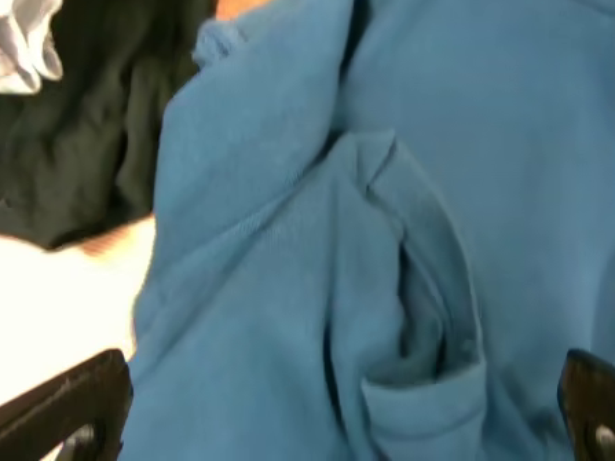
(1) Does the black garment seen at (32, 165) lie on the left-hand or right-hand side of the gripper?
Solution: For the black garment seen at (32, 165), it's left.
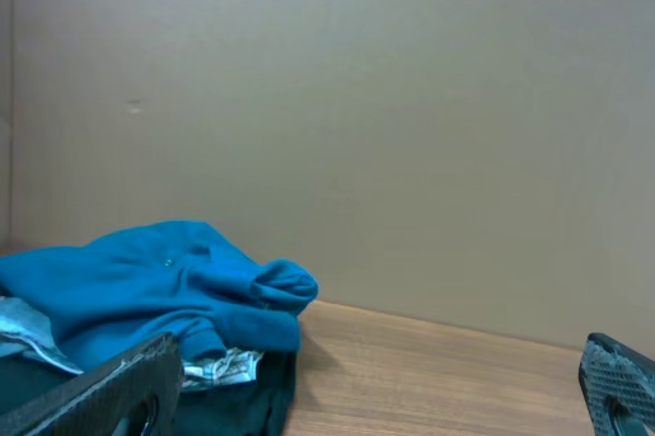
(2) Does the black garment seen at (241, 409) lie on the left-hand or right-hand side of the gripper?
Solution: For the black garment seen at (241, 409), it's left.
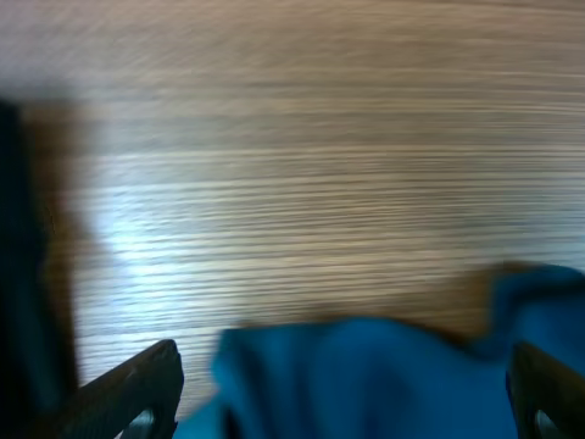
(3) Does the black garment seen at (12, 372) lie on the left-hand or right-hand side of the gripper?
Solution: For the black garment seen at (12, 372), it's left.
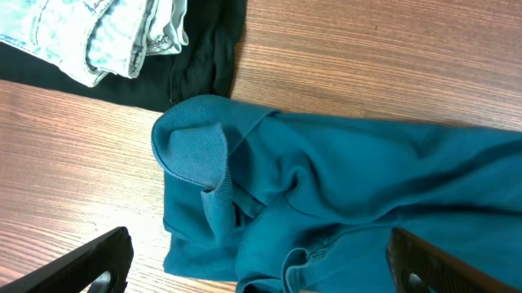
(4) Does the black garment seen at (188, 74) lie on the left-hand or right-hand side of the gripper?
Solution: For the black garment seen at (188, 74), it's left.
